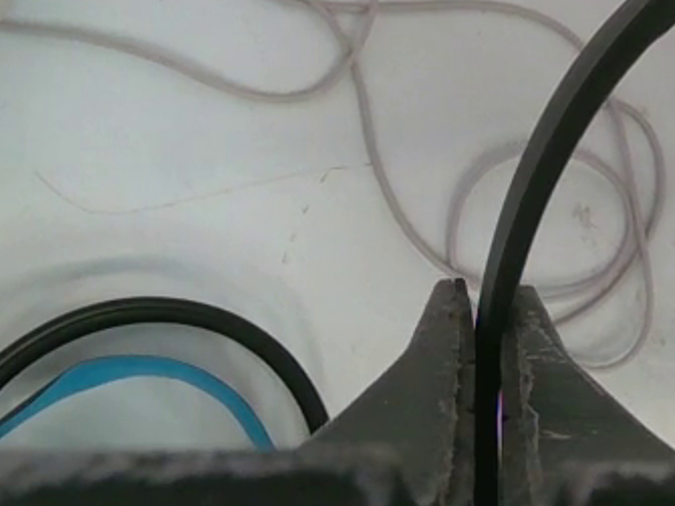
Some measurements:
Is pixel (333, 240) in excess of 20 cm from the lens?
yes
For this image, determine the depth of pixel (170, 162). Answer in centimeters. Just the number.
45.5
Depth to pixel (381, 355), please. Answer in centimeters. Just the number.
44.1
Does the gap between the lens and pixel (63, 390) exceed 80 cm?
no
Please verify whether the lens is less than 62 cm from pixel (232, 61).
yes
